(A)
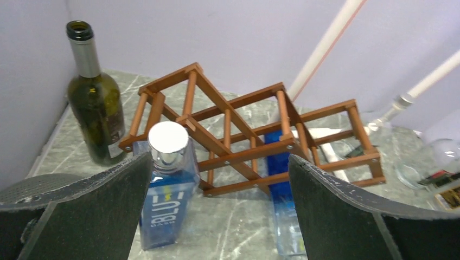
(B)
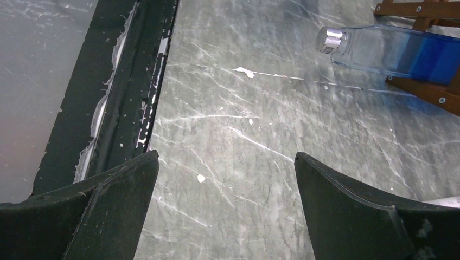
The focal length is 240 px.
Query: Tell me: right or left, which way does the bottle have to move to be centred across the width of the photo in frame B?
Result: Left.
